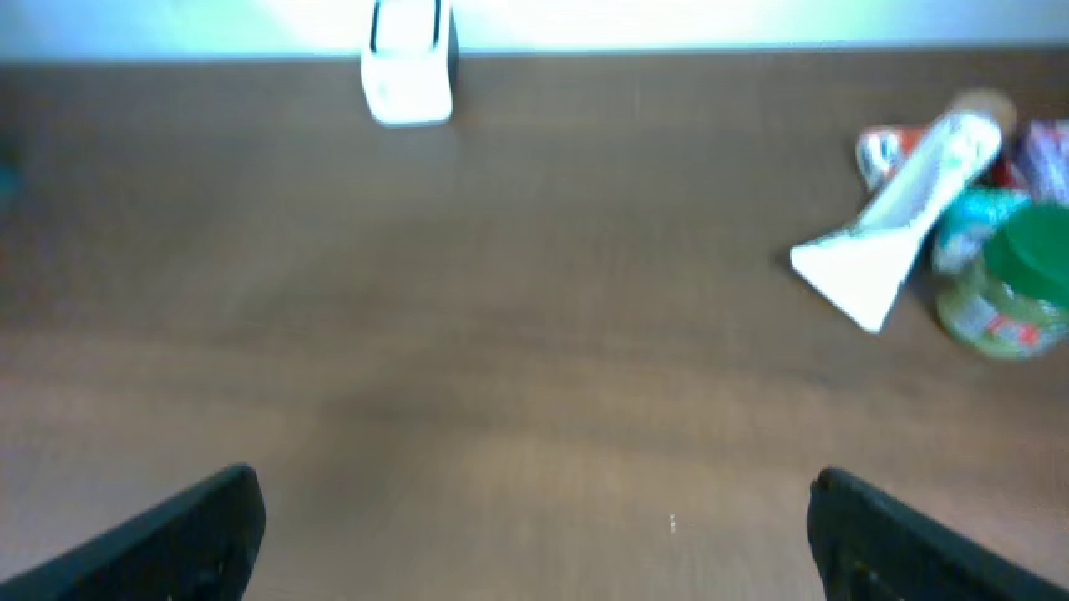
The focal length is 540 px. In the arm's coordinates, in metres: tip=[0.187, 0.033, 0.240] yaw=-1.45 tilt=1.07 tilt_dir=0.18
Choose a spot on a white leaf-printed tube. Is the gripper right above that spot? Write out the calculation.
White leaf-printed tube: pixel (856, 264)
Going straight down, the gripper lands: below the picture
Offset right in the picture ≈ 0.214 m
Offset up in the picture ≈ 0.226 m
Picture right, in the arm's axes = (cos(yaw), sin(yaw)) = (cos(-1.45), sin(-1.45)) = (0.121, -0.993)
Picture up, in the arm's axes = (-sin(yaw), cos(yaw)) = (0.993, 0.121)
Move = offset right · picture right + offset up · picture up = 0.214 · (0.121, -0.993) + 0.226 · (0.993, 0.121) = (0.250, -0.185) m
New position = tip + move = (0.187, 0.033) + (0.250, -0.185) = (0.437, -0.152) m
Length of the move = √(0.250² + (-0.185)²) = 0.311 m
Lined up (within 0.02 m)? 0.311 ≥ 0.02, so no
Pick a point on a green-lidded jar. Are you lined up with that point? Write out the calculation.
Green-lidded jar: pixel (1004, 303)
Going straight down, the gripper lands: below the picture
Offset right in the picture ≈ 0.274 m
Offset up in the picture ≈ 0.170 m
Picture right, in the arm's axes = (cos(yaw), sin(yaw)) = (cos(-1.45), sin(-1.45)) = (0.121, -0.993)
Picture up, in the arm's axes = (-sin(yaw), cos(yaw)) = (0.993, 0.121)
Move = offset right · picture right + offset up · picture up = 0.274 · (0.121, -0.993) + 0.170 · (0.993, 0.121) = (0.202, -0.252) m
New position = tip + move = (0.187, 0.033) + (0.202, -0.252) = (0.389, -0.219) m
Length of the move = √(0.202² + (-0.252)²) = 0.323 m
Lined up (within 0.02 m)? 0.323 ≥ 0.02, so no
